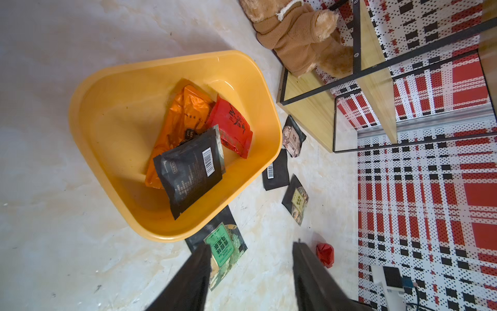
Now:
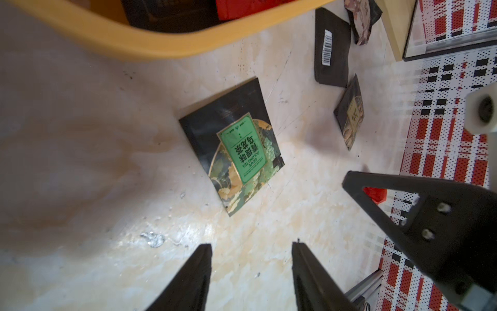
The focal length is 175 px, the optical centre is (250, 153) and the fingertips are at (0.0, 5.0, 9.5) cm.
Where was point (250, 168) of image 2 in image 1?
[224, 256]
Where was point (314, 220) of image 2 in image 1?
[277, 286]
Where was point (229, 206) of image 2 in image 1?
[211, 284]
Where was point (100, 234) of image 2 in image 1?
out of view
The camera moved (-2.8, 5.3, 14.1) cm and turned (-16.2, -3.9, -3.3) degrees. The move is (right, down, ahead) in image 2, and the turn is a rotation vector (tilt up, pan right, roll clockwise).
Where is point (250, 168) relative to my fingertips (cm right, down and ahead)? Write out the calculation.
Match in image 1: (224, 256)
Lens distortion: small, but non-square pixels can throw off triangulation
Depth by eye ≈ 16.2 cm
Right of the camera = (x − centre x) × depth ÷ focal length = (250 − 250) × 16.2 ÷ 175 = 0.0 cm
Down from the camera = (y − centre y) × depth ÷ focal length = (168 − 153) × 16.2 ÷ 175 = 1.4 cm
From the fingertips = (right, down, depth) − fingertips = (0.0, 1.4, 16.2) − (0.0, 5.0, 9.5) = (0.0, -3.6, 6.7) cm
Is that point where the fingertips would close? no
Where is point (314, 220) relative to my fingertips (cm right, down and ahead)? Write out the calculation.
Match in image 1: (277, 286)
Lens distortion: small
Corrected for the turn = (277, 286) rotated by (16.2, 3.9, 3.3) degrees = (279, 223)
Parallax in x = 279 − 314 = -35 px
Pixels from centre = 279 − 250 = 29 px
Depth = (focal length × move right − pixels from centre × move ahead) ÷ parallax = (175 × (-2.8) − 29 × 14.1) ÷ (-35) = (-490 − 408.9) ÷ (-35) = -898.9 ÷ (-35) = 25.7 cm
Right of the camera ≈ 9.4 cm
Down from the camera ≈ 9.3 cm
From the fingertips = (right, down, depth) − fingertips = (9.4, 9.3, 25.7) − (0.0, 5.0, 9.5) = (9.4, 4.3, 16.2) cm
Is that point where the fingertips would close? no
